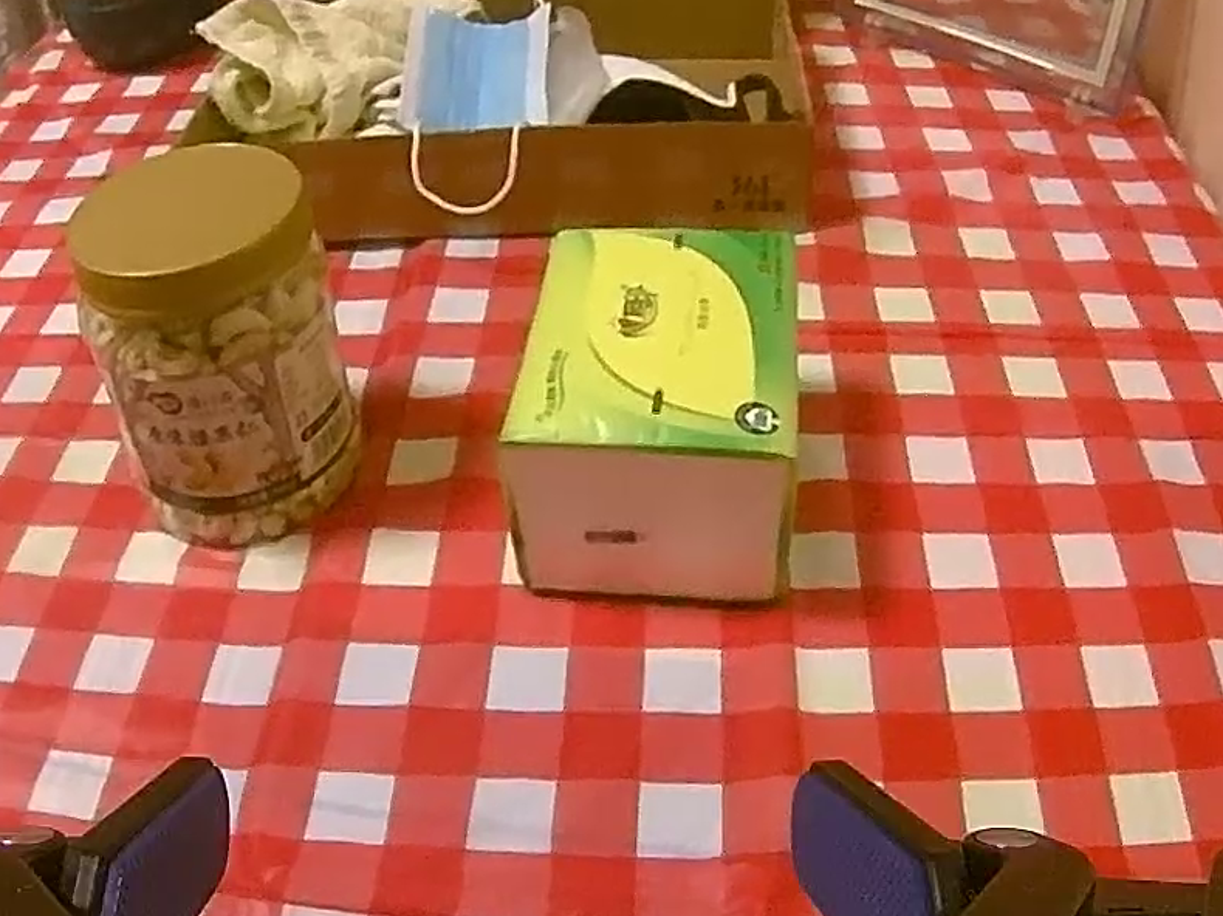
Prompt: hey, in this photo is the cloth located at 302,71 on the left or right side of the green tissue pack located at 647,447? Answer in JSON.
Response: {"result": "left"}

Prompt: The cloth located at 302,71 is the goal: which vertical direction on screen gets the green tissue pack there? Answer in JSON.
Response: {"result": "up"}

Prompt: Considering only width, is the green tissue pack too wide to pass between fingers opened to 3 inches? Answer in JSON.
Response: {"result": true}

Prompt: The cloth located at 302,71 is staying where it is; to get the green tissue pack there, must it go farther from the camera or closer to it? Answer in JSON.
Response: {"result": "farther"}

